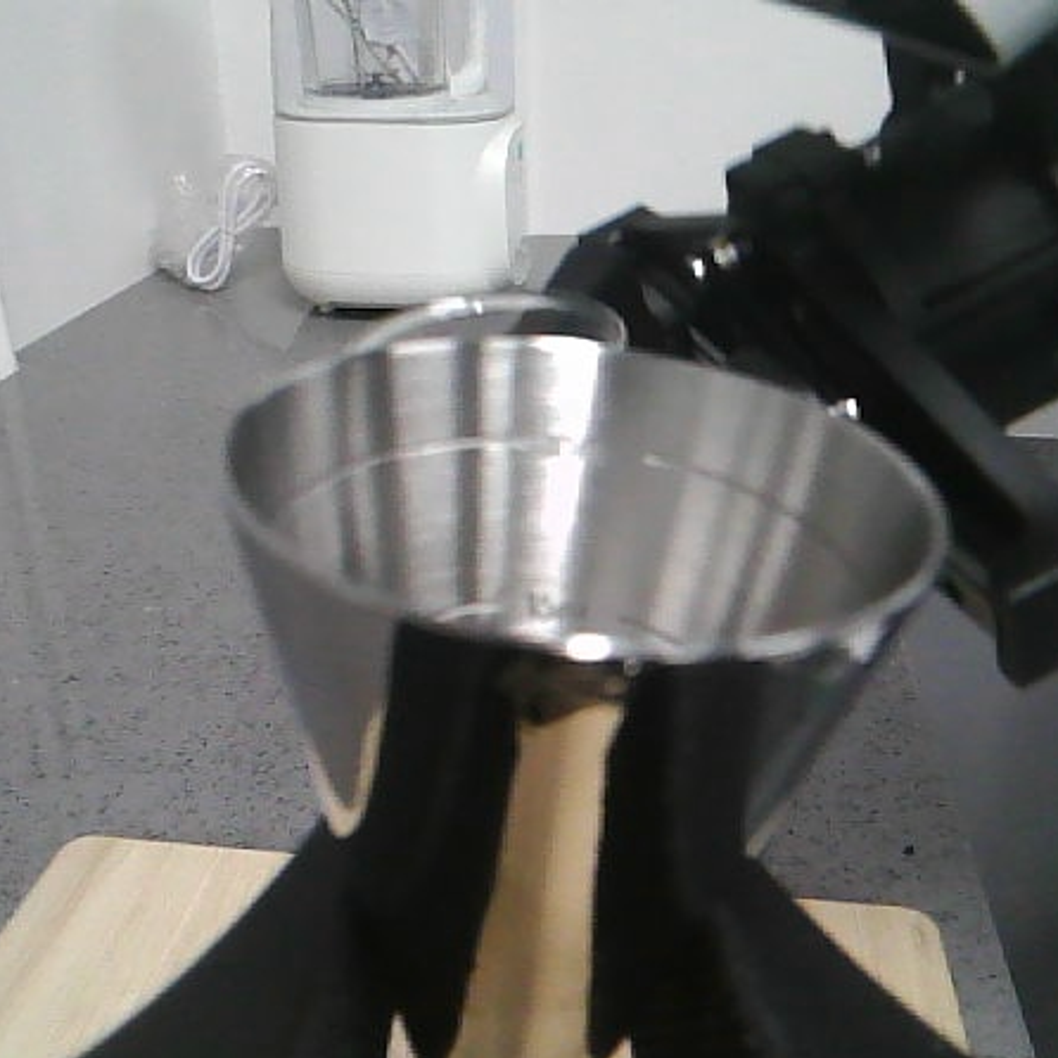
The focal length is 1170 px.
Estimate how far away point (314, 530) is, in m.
0.086
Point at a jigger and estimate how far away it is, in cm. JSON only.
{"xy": [577, 582], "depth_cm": 10.2}
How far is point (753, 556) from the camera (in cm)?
9.6
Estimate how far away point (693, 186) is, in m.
1.219
